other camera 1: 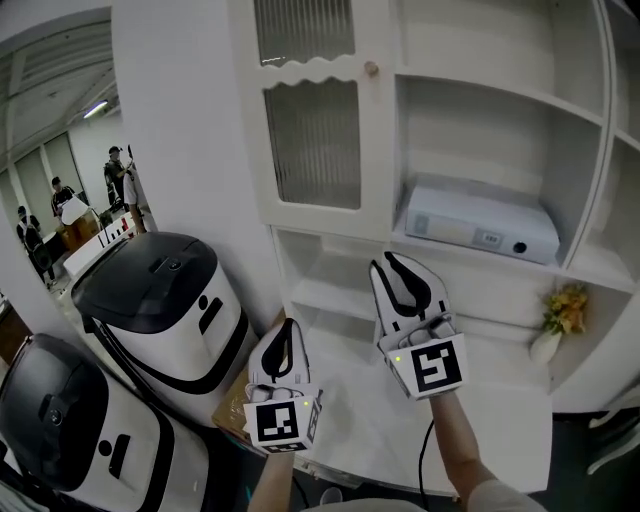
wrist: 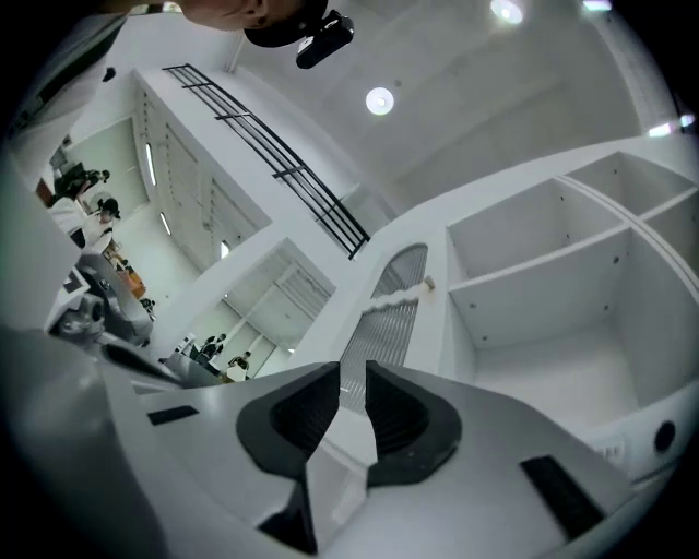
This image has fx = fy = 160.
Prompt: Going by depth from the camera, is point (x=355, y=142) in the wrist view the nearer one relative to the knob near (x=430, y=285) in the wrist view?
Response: No.

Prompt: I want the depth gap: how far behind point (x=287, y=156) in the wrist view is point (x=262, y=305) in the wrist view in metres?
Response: ~1.62 m.

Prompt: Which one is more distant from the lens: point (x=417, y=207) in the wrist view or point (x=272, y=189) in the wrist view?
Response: Point (x=417, y=207) in the wrist view.

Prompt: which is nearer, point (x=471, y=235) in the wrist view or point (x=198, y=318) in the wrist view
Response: Point (x=471, y=235) in the wrist view.

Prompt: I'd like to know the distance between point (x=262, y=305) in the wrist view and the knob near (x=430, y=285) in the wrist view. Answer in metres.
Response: ~4.28 m.

